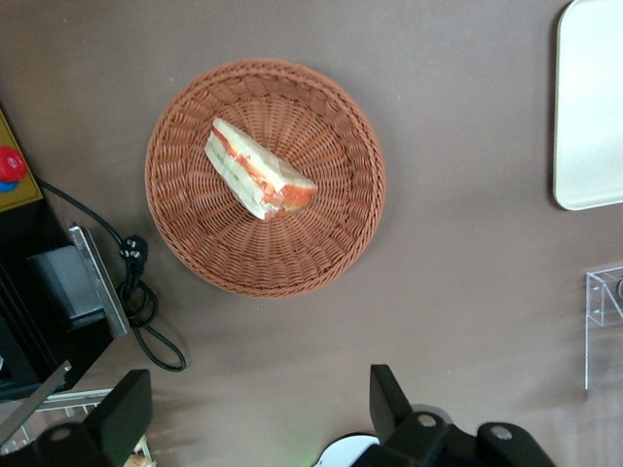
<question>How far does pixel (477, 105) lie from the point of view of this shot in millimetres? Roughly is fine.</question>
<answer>487</answer>
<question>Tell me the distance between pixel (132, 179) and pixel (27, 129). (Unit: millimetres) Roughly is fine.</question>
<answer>143</answer>
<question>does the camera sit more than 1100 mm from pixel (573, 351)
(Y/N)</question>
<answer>N</answer>
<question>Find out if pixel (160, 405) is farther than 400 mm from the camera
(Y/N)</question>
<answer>Y</answer>
